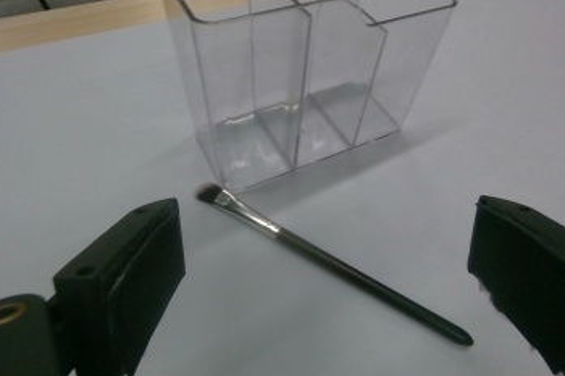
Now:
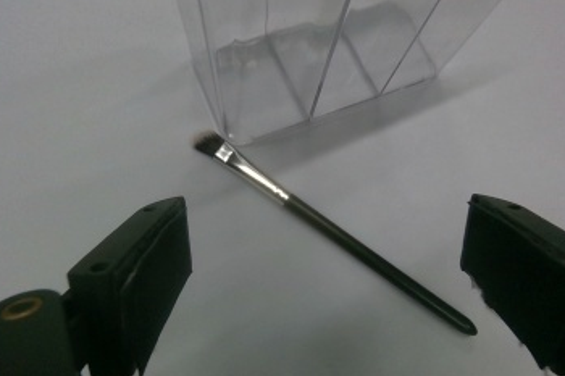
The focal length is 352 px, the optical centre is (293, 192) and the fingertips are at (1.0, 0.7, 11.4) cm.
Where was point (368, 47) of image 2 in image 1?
[339, 114]
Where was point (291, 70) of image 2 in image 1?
[276, 134]
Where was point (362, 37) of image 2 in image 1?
[332, 107]
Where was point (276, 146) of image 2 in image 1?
[267, 192]
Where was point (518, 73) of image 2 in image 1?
[470, 123]
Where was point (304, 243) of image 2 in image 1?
[297, 270]
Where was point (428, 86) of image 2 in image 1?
[394, 138]
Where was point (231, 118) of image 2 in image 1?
[228, 172]
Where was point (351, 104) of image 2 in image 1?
[328, 155]
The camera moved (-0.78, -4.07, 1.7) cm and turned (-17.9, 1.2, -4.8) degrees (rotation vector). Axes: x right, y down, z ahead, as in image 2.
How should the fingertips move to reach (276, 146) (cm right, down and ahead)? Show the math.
Match in image 1: (267, 192)
Lens distortion: small
Corrected for the turn = (267, 192) rotated by (17.9, -1.2, 4.8) degrees = (263, 76)
Disparity in y = 76 - 146 = -70 px
Pixels from centre = 76 - 192 = -116 px
Depth = (focal length * move down - pixels from centre * move ahead) / disparity = (352 * (-4.07) - (-116) * 1.7) / (-70) = (-1432.64 - (-197.2)) / (-70) = -1235.44 / (-70) = 17.6 cm
Right of the camera = (x - centre x) * depth / focal length = (276 - 293) * 17.6 / 352 = -0.9 cm
Down from the camera = (y - centre y) * depth / focal length = (146 - 192) * 17.6 / 352 = -2.3 cm
Offset = (right, down, depth) - fingertips = (-0.9, -2.3, 17.6) - (1.0, 0.7, 11.4) = (-1.9, -3.0, 6.2) cm
If I closed now, would that point be between the fingertips? no
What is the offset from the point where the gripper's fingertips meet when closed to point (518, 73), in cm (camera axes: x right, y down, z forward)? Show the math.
Match in image 1: (470, 123)
Lens distortion: small
Corrected for the turn = (470, 123) rotated by (17.9, -1.2, 4.8) degrees = (491, 16)
Disparity in y = 16 - 73 = -57 px
Pixels from centre = 16 - 192 = -176 px
Depth = (focal length * move down - pixels from centre * move ahead) / disparity = (352 * (-4.07) - (-176) * 1.7) / (-57) = (-1432.64 - (-299.2)) / (-57) = -1133.44 / (-57) = 19.9 cm
Right of the camera ≈ 13.0 cm
Down from the camera ≈ -6.8 cm
Offset = (right, down, depth) - fingertips = (13.0, -6.8, 19.9) - (1.0, 0.7, 11.4) = (12.0, -7.5, 8.5) cm
If I closed now, would that point be between the fingertips? no
